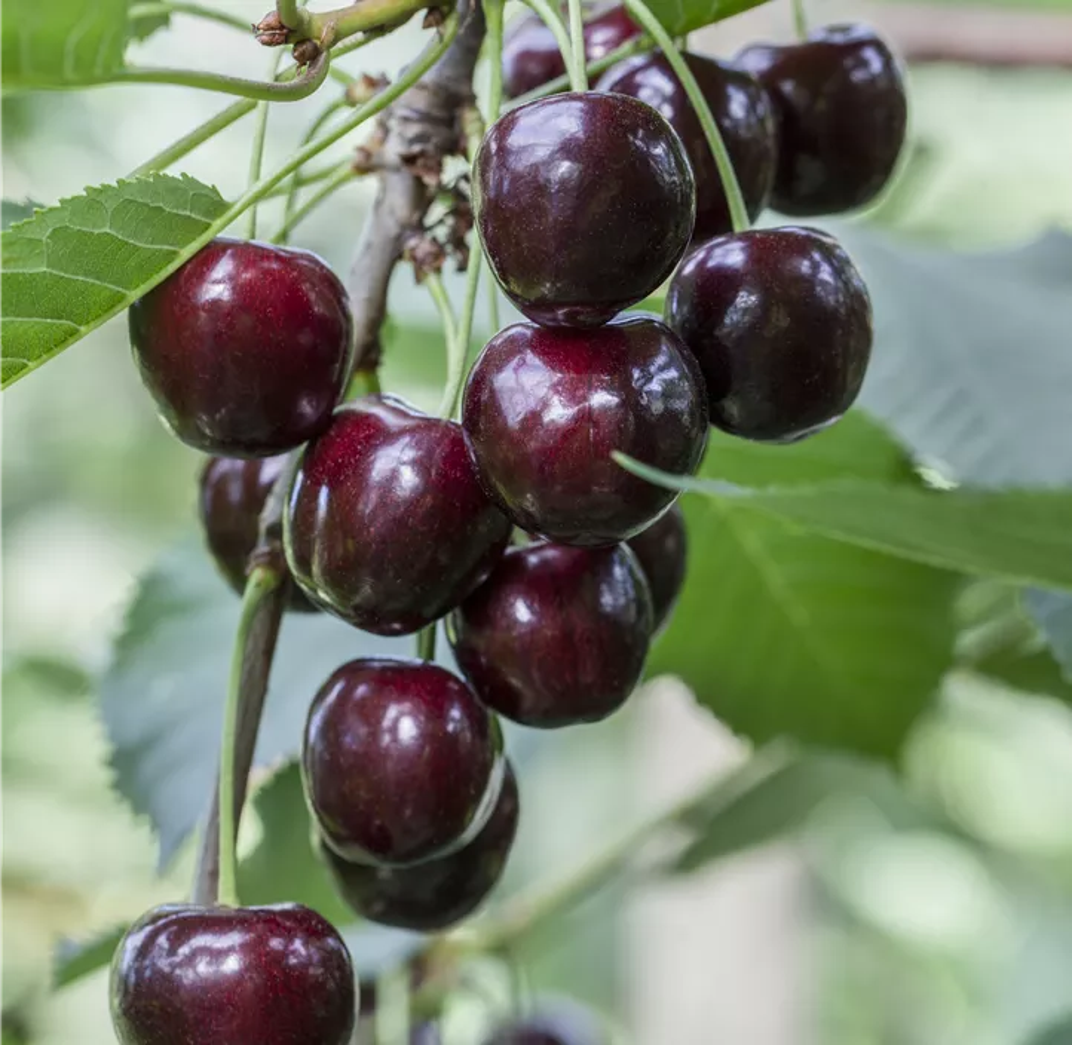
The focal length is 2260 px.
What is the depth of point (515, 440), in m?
0.214
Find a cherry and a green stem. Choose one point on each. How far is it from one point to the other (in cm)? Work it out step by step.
Cherry: at (582, 423), depth ≈ 21.2 cm
Green stem: at (229, 729), depth ≈ 22.8 cm
Offset across the image ≈ 4.7 cm
Depth offset = 22.8 - 21.2 = 1.6 cm
Distance = √(offset across the image² + depth offset²) = √(4.7² + 1.6²) = 5.0 cm
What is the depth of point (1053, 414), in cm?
30.9
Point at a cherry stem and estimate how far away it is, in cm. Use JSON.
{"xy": [260, 146], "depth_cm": 24.1}
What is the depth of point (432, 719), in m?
0.234
